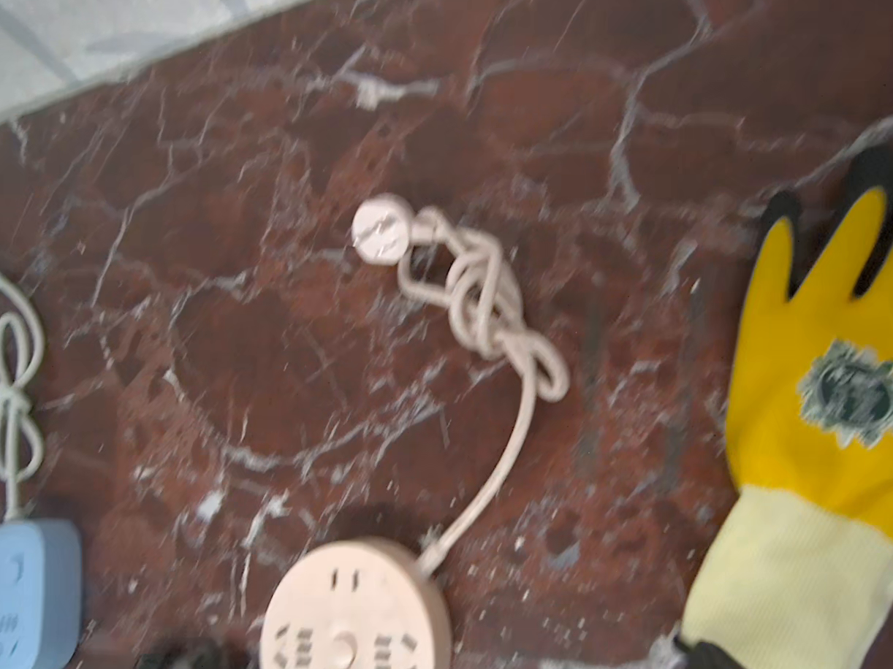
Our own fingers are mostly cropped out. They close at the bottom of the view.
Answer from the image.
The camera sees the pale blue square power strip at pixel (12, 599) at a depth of 33.0 cm.
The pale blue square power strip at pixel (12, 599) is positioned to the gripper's left.
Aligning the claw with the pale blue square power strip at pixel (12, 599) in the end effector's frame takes 29.6 cm to the left and 18.1 cm down.
